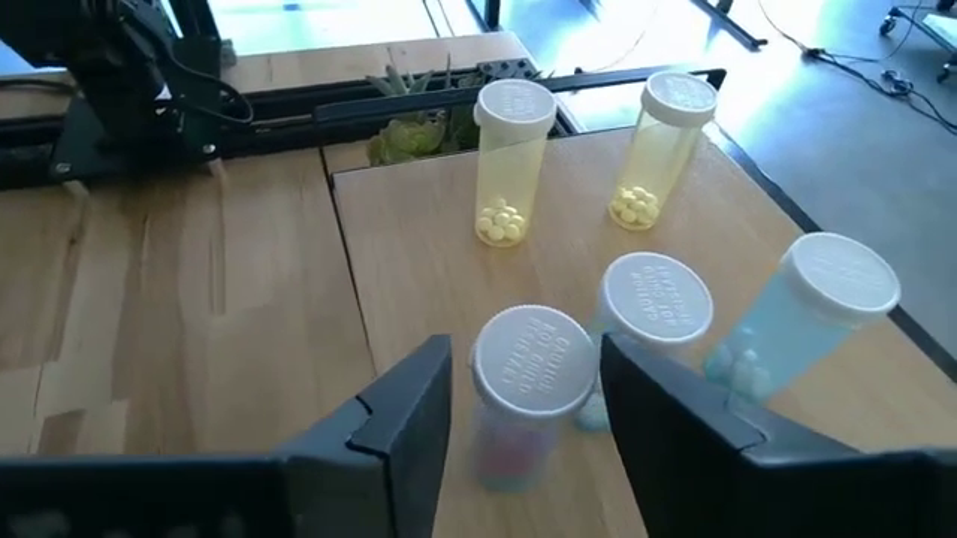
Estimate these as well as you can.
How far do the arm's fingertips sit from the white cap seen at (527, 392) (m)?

0.014 meters

